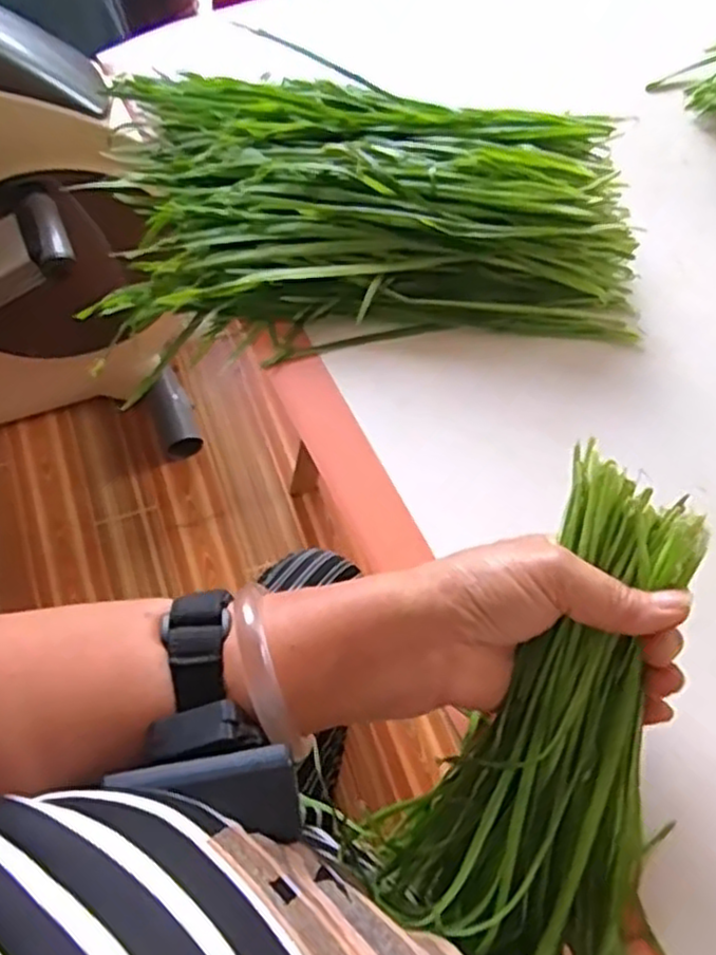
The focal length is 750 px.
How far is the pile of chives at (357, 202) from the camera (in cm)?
50.9
